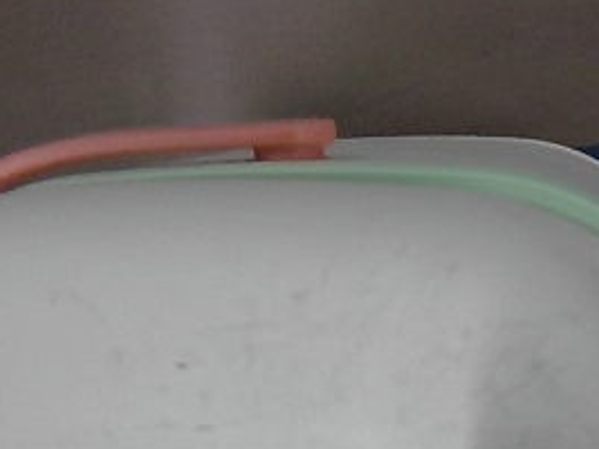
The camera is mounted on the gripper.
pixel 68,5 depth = 0.376 metres
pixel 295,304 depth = 0.173 metres
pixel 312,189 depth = 0.186 metres
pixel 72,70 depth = 0.379 metres
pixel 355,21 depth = 0.347 metres
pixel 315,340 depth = 0.171 metres
